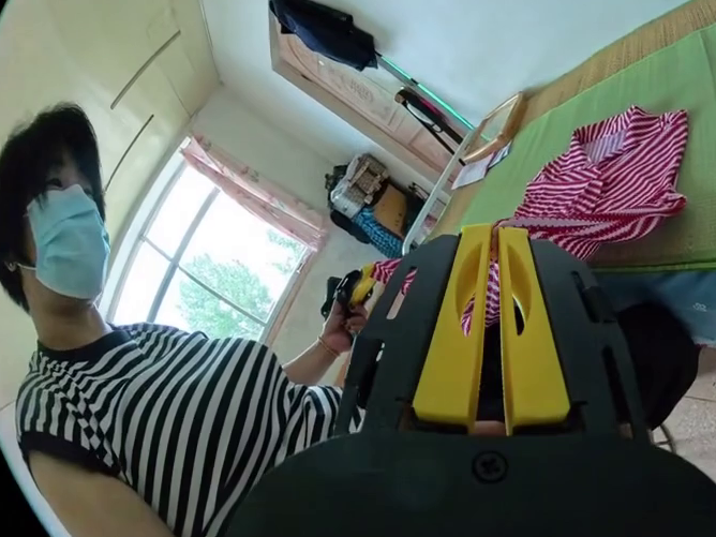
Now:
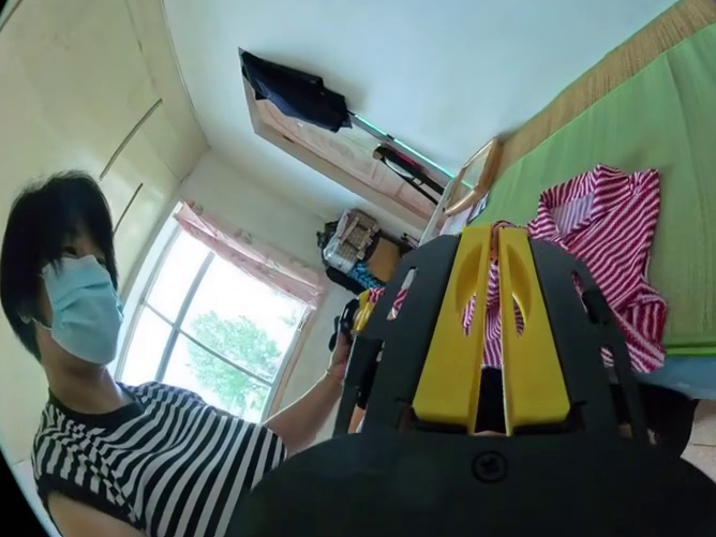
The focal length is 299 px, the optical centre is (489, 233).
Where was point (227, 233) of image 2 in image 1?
[234, 169]
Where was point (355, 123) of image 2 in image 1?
[380, 64]
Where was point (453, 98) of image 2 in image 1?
[486, 48]
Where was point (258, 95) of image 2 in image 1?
[284, 30]
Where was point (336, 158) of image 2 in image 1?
[353, 100]
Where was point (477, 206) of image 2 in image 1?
[498, 154]
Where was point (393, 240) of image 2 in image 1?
[402, 189]
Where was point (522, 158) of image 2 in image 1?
[549, 111]
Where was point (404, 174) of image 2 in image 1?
[424, 119]
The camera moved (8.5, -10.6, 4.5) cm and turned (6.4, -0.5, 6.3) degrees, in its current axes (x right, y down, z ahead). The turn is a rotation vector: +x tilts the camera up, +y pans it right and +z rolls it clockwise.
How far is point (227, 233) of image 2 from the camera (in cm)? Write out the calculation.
Match in image 1: (234, 169)
Lens distortion: too large to triangulate
Depth by eye: about 289.1 cm
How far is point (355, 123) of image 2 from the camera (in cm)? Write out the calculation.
Match in image 1: (380, 64)
Lens distortion: too large to triangulate
Depth by eye: about 183.5 cm
